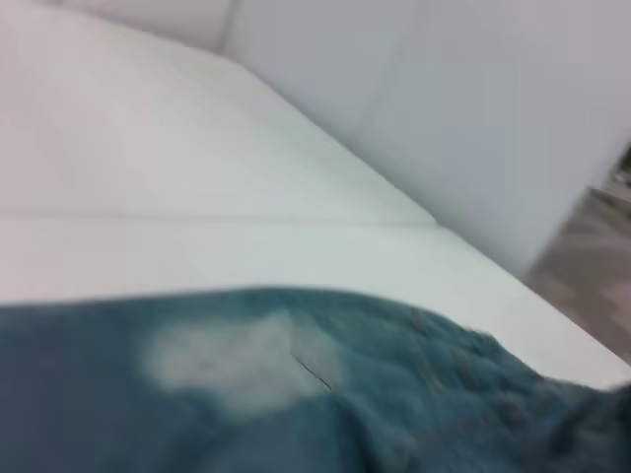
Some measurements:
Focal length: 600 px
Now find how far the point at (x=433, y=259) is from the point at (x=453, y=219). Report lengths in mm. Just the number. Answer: 249
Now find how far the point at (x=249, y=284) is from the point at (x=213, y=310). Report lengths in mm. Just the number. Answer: 75
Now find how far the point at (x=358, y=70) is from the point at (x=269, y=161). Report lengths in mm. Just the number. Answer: 410
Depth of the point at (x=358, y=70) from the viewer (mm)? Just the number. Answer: 1147
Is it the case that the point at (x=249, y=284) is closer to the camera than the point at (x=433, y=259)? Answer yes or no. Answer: yes
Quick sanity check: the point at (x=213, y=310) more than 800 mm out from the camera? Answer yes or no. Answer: no
